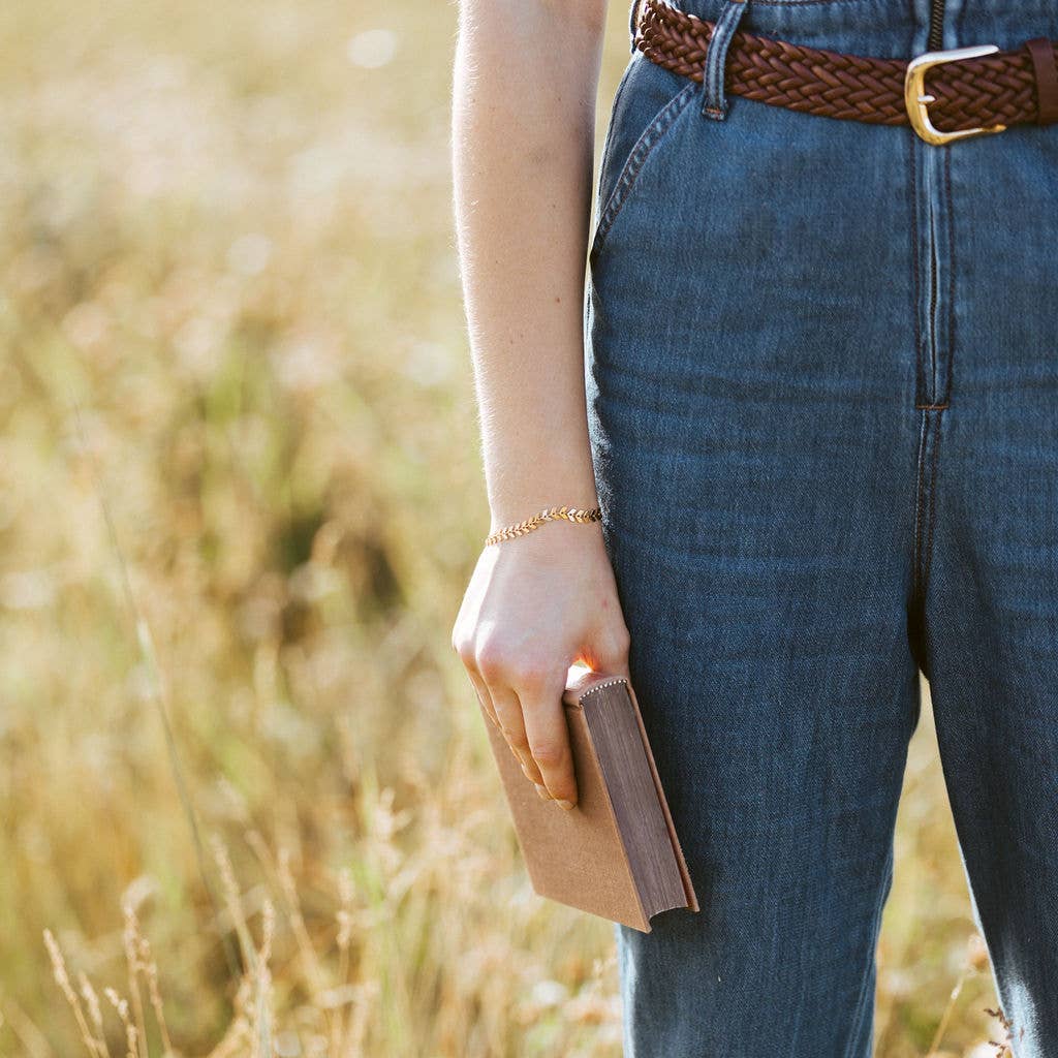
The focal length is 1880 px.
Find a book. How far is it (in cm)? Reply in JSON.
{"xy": [604, 813], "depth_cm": 99.1}
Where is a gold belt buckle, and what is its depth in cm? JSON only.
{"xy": [925, 99], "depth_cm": 90.1}
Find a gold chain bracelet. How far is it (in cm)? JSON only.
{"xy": [541, 520], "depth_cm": 98.7}
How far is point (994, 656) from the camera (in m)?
0.961
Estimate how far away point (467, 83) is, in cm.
100.7
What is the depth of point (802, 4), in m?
0.932
